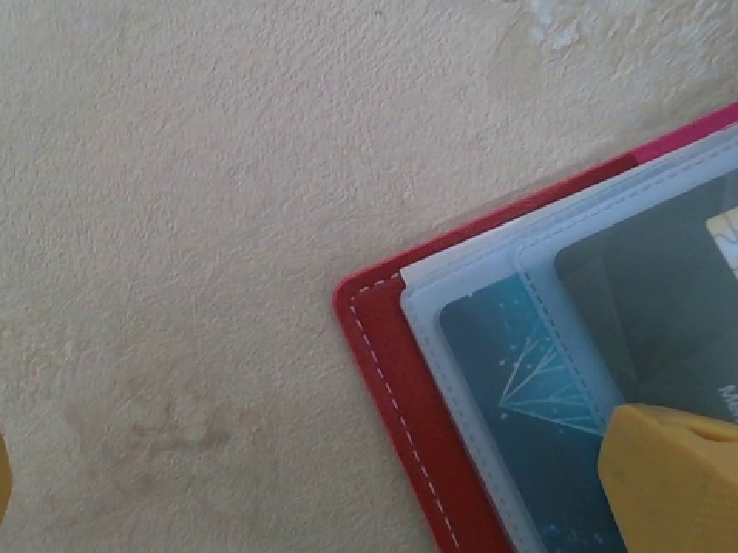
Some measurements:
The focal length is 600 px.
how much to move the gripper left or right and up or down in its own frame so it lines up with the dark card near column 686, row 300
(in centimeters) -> right: 5.9 and up: 2.0
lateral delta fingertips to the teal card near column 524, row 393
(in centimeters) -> right: 3.6
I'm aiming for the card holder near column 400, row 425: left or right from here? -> right
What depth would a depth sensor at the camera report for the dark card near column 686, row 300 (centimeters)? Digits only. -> 9.2
